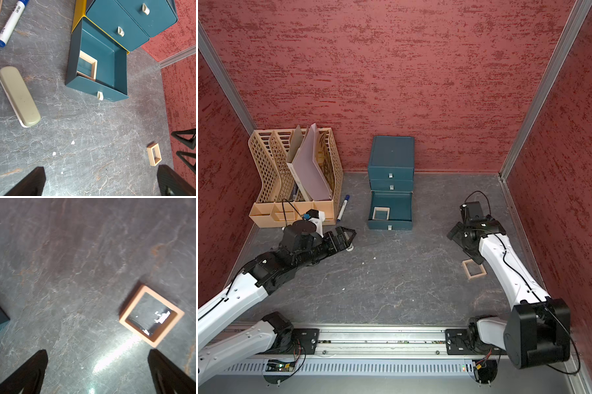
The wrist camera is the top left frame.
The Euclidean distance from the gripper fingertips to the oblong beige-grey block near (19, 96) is 19 cm.
